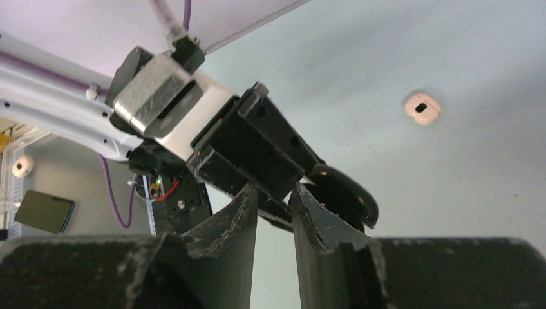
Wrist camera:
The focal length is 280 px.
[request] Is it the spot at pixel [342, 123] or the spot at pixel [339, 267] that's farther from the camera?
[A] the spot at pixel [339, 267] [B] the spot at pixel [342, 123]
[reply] B
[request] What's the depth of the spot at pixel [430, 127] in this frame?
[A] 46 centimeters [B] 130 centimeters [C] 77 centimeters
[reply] A
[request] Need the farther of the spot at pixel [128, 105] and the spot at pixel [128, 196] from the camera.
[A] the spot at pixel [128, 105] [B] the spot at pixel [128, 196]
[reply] B
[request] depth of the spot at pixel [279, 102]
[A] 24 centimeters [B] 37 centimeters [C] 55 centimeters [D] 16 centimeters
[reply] C
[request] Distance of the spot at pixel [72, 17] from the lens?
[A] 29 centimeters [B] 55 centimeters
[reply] B
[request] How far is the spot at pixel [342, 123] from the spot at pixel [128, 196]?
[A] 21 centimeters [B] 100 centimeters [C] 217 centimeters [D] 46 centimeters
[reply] D
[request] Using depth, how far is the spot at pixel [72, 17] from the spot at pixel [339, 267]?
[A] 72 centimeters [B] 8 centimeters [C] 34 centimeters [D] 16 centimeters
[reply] A
